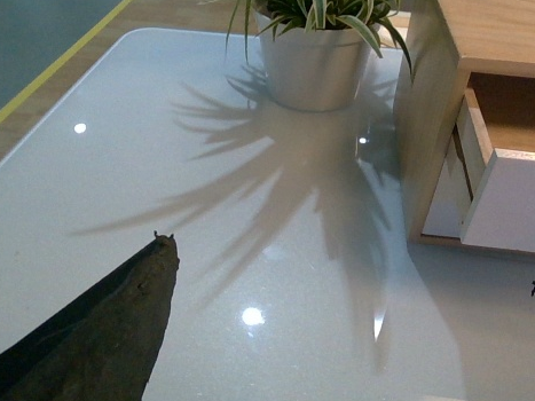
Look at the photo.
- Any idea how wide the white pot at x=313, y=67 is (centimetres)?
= 13.4
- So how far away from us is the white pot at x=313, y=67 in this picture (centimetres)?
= 59.2
